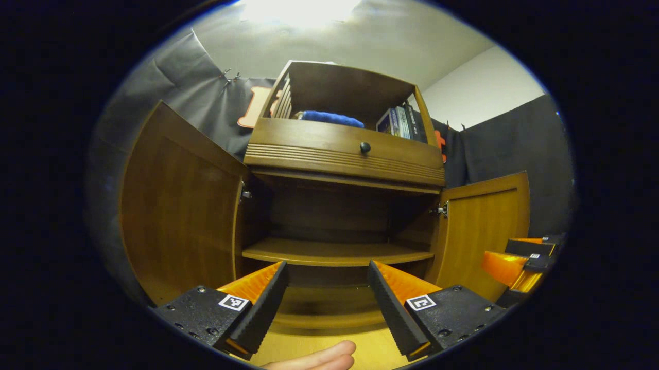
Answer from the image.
Camera-wise, the surface at (x=453, y=234) or the surface at (x=229, y=249), which is closer? Answer: surface at (x=229, y=249)
what is distance of the double-door shoe cabinet seen at (x=340, y=205) to the camera
I need it in cm. Digits only. Answer: 65.5
how much deeper in the frame is the surface at (x=306, y=82) than the surface at (x=227, y=183)
I need it in cm. Digits only. Answer: 30.9
